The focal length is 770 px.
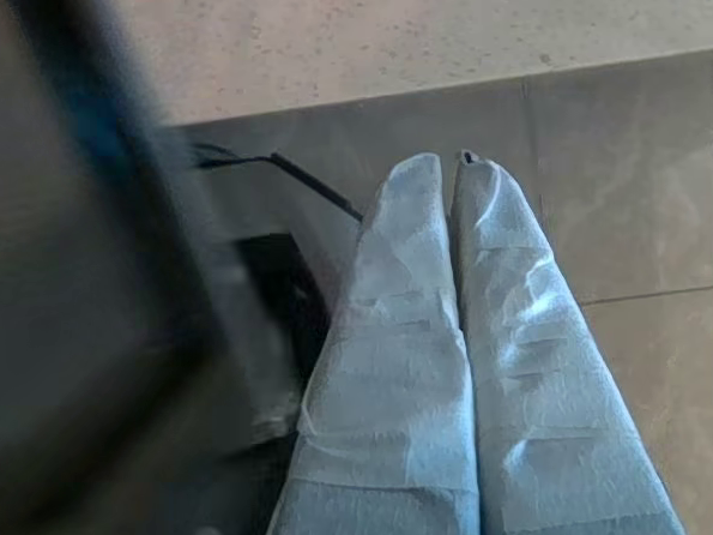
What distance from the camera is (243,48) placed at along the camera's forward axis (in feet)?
1.290

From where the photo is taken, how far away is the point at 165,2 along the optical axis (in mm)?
389

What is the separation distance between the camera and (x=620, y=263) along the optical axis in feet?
1.369

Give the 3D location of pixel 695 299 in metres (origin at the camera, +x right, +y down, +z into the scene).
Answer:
(0.185, 0.017, 0.418)

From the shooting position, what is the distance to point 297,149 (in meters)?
0.411

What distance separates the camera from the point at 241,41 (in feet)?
1.288

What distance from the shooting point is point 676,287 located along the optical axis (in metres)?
0.417

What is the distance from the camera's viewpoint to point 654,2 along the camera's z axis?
1.259ft

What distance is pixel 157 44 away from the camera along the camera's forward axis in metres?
0.394

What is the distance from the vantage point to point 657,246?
0.413m

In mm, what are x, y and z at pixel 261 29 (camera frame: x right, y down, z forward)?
(-49, -122, 391)
